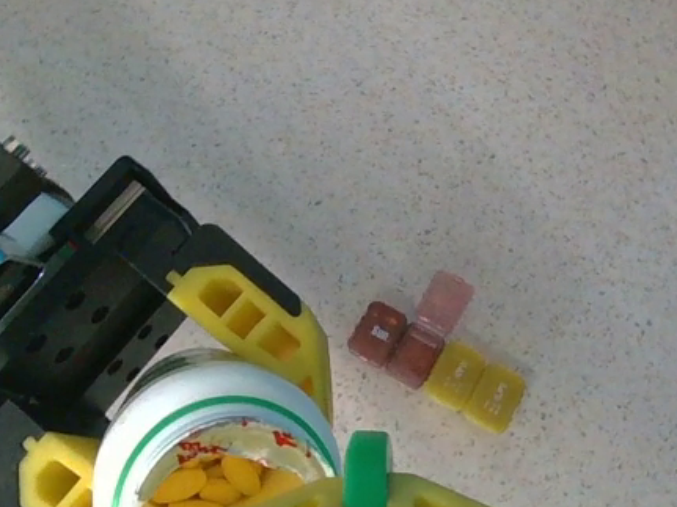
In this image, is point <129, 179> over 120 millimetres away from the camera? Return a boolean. true
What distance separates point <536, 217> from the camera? approximately 464 millimetres
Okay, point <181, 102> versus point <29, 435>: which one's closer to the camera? point <29, 435>
